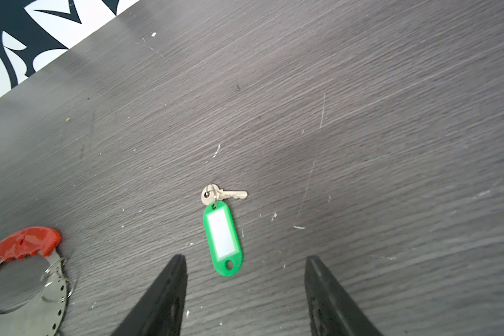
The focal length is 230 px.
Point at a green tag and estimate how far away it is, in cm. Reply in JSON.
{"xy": [218, 221], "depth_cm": 16.6}
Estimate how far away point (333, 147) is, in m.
0.157
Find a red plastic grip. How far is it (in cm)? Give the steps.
Location: (32, 240)
Opposite edges: (21, 230), (25, 256)
Apparent span = √((25 − 21)² + (256 − 230)²) = 26 px
Physical span ≈ 2.8 cm
Distance from the camera = focal length × physical span / apparent span = 230 × 2.8 / 26 = 24.8 cm
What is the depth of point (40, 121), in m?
0.357
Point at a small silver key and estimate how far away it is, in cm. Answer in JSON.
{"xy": [213, 194], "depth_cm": 17.9}
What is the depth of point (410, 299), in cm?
11.3
